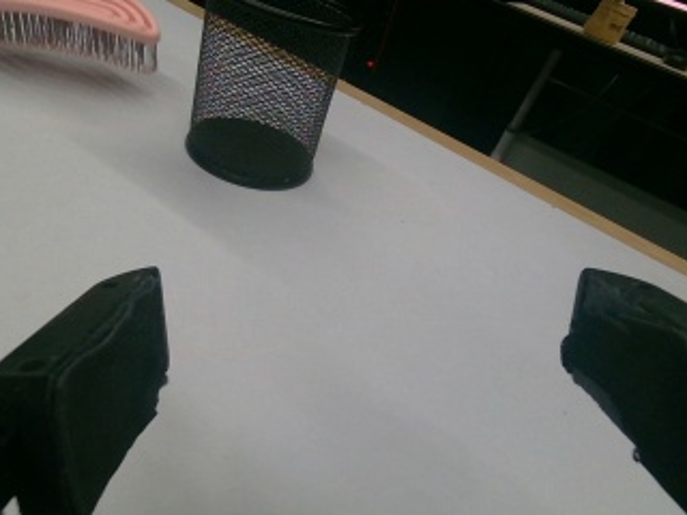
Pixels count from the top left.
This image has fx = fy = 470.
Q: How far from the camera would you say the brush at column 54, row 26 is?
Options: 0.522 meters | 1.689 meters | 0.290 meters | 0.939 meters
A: 0.290 meters
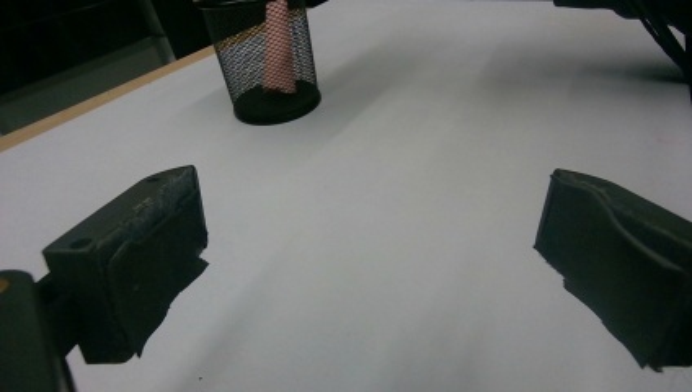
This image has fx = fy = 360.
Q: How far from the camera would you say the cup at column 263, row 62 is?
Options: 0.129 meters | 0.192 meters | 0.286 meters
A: 0.286 meters
